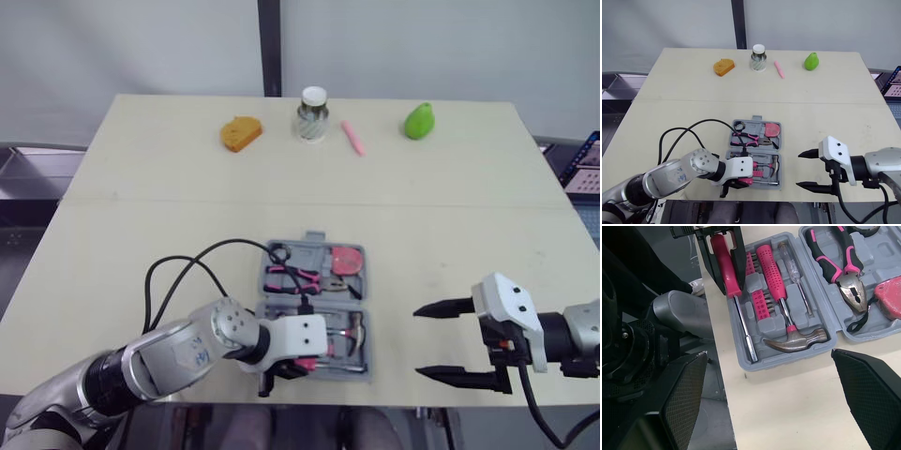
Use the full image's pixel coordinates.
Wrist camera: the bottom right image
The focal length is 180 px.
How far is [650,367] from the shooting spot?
27.5cm

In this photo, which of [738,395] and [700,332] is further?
[700,332]

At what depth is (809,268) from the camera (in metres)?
0.250

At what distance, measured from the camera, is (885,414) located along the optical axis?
61 millimetres

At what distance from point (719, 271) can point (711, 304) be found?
0.075 m

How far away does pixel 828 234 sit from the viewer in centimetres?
27.7

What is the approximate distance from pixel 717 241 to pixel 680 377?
204 millimetres

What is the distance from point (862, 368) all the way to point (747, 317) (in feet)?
0.621

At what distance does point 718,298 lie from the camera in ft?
0.944

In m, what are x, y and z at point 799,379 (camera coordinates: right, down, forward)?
(0.056, 0.049, 0.217)

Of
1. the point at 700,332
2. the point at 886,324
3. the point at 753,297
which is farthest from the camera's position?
the point at 700,332

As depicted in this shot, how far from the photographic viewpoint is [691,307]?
0.406 meters

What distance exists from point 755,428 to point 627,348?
0.648 feet

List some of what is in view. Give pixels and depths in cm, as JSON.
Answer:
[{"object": "pink screwdriver", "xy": [742, 324], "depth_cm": 24.3}]

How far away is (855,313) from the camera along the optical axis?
221 mm

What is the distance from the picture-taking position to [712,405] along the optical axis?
33.9 centimetres

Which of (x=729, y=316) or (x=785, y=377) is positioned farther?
(x=729, y=316)

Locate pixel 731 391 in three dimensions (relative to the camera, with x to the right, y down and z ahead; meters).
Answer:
(-0.026, 0.067, 0.230)
